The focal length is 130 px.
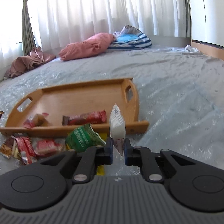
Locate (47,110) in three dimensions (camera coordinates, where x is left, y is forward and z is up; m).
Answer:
(0.184, 0.335, 0.005)

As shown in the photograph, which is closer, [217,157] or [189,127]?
[217,157]

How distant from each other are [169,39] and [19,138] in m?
1.838

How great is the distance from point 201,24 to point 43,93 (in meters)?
1.507

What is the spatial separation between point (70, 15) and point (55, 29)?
11.95 inches

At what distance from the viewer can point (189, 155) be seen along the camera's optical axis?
0.163m

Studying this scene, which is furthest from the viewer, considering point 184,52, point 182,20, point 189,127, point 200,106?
point 182,20

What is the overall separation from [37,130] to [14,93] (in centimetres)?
47.4

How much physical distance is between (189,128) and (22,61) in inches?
59.79

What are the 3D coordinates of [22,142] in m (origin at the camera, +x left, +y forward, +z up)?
(0.172, 0.197, -0.058)

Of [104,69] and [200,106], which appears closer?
[200,106]

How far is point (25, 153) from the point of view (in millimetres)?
176

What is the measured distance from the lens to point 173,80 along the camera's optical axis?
42.5 centimetres

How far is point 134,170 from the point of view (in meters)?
0.167

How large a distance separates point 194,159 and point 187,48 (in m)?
1.295

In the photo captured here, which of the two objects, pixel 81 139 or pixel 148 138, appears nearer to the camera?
pixel 81 139

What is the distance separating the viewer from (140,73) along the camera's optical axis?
527 millimetres

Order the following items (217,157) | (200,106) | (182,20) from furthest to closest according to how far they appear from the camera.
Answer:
(182,20) > (200,106) > (217,157)

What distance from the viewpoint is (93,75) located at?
21.83 inches

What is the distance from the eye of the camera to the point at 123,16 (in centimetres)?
132.3

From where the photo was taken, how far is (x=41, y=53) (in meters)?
1.383

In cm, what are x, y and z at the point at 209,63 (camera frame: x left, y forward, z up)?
(-64.1, 62.7, 32.5)

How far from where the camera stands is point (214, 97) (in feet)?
0.973
